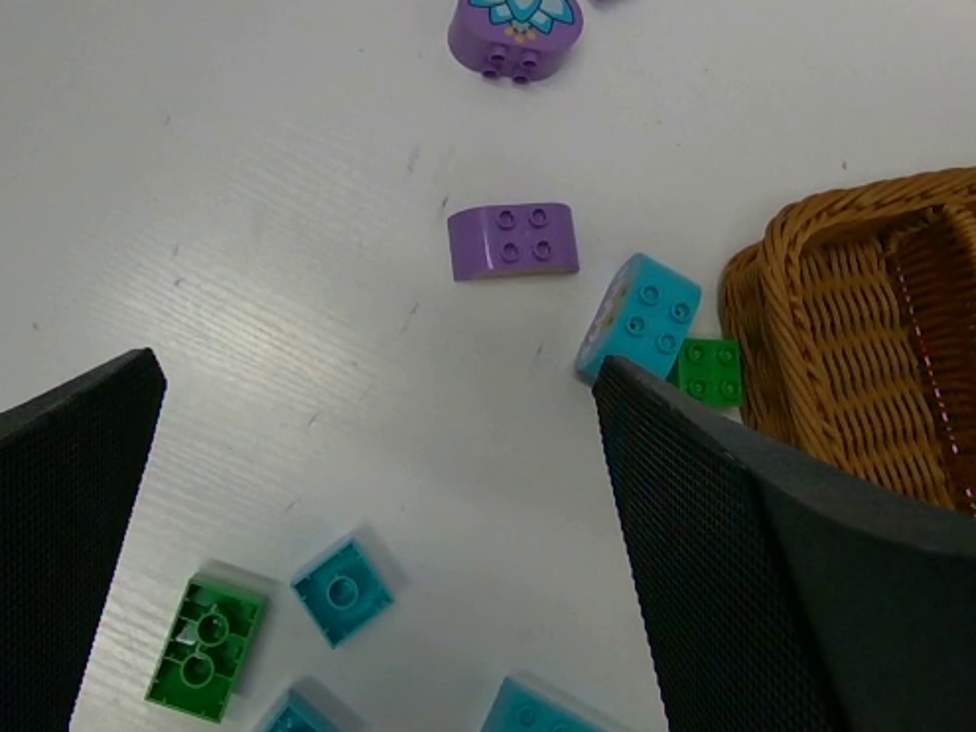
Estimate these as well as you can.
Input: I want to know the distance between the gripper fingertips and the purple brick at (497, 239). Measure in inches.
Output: ~9 inches.
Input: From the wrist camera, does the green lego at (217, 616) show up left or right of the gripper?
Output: Left.
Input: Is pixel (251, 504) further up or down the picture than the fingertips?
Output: Down.
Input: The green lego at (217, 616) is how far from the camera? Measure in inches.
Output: ~12 inches.
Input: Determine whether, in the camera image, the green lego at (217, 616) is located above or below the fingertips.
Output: Below.
